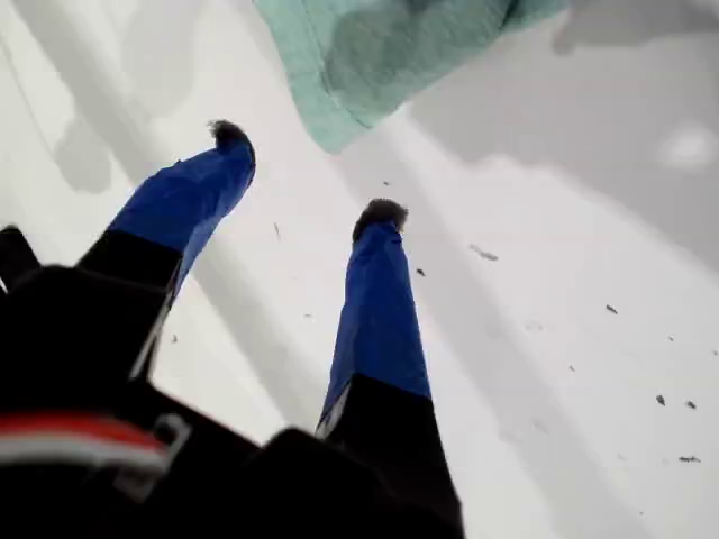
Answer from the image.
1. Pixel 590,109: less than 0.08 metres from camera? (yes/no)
no
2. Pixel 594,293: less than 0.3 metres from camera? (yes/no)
yes
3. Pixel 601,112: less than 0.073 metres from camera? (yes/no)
no
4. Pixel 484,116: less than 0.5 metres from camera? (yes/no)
yes
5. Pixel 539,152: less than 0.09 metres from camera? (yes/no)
no
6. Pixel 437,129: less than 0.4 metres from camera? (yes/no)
yes
